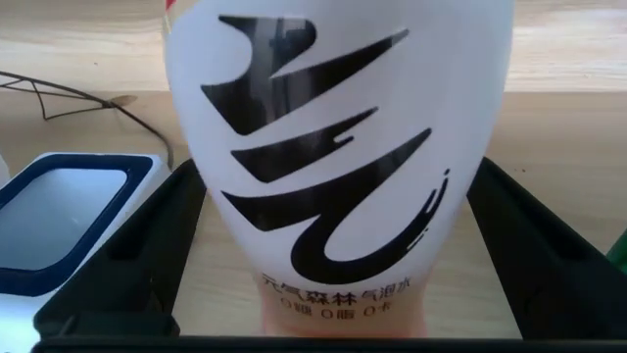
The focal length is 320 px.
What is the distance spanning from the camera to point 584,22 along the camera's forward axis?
0.328 meters

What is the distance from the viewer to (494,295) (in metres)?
0.172

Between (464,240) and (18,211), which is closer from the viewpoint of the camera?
(18,211)

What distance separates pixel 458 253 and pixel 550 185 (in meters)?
0.107

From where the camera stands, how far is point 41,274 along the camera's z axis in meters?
0.131

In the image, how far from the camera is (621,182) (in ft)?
0.770

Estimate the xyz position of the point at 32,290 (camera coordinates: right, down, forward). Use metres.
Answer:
(-0.112, 0.047, 0.128)

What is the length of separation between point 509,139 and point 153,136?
368mm

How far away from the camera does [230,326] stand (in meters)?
0.170

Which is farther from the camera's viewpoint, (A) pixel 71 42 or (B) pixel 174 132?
(A) pixel 71 42

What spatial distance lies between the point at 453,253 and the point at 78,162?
229 millimetres

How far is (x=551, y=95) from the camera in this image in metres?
0.354

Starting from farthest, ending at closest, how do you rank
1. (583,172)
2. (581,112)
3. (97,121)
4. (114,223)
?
(97,121), (581,112), (583,172), (114,223)

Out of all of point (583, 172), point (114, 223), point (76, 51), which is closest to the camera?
point (114, 223)

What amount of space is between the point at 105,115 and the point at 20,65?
255 millimetres

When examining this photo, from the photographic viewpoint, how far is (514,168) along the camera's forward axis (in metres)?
0.258

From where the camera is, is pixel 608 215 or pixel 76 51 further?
pixel 76 51

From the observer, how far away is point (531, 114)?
32.4 centimetres

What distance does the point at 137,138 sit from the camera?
36.2 cm

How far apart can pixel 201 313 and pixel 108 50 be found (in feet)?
1.546

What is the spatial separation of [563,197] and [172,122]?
398 mm

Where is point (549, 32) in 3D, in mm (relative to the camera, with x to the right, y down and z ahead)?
(253, -151, 339)

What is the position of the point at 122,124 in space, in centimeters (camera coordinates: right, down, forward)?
(-23.5, -6.3, 39.9)
